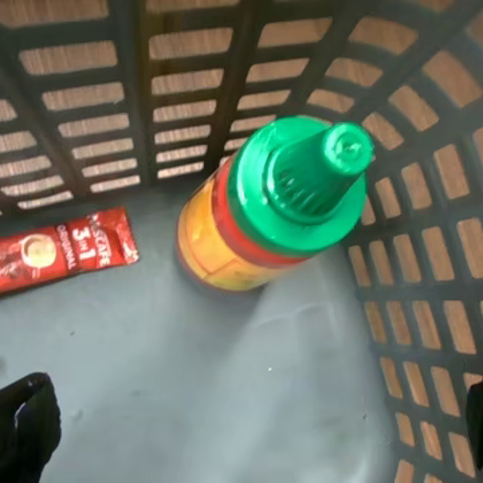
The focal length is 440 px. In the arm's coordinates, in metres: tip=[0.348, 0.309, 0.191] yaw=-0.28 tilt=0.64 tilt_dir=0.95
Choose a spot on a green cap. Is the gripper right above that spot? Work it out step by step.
Green cap: pixel (302, 160)
Going straight down, the gripper lands at: (197, 336)
Error right in the image ≈ 0.009 m
Error up in the image ≈ 0.056 m
Image right, in the arm's axes = (cos(yaw), sin(yaw)) = (cos(-0.28), sin(-0.28)) = (0.961, -0.276)
Image up, in the arm's axes = (-sin(yaw), cos(yaw)) = (0.276, 0.961)
Move = error right × image right + error up × image up = 0.009 × (0.961, -0.276) + 0.056 × (0.276, 0.961) = (0.024, 0.051) m
Goal = tip + move = (0.348, 0.309) + (0.024, 0.051) = (0.372, 0.360) m
Distance to move = √(0.024² + 0.051²) = 0.056 m
Lined up (within 0.02 m)? 0.056 ≥ 0.02, so no
